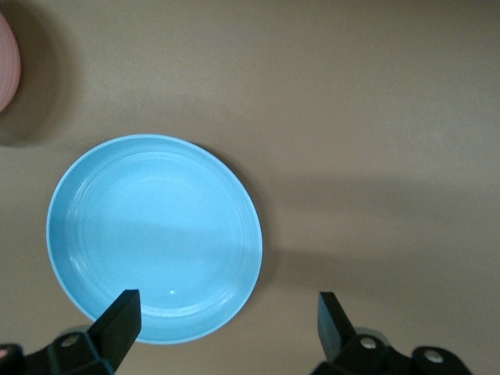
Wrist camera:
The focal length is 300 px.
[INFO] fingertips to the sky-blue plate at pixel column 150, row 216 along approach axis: 5.0 inches
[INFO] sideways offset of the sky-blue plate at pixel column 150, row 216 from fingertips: left by 3.3 inches
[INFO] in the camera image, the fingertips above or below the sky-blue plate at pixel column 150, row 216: below
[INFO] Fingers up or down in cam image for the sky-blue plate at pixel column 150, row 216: up
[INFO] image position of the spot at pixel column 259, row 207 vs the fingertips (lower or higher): higher
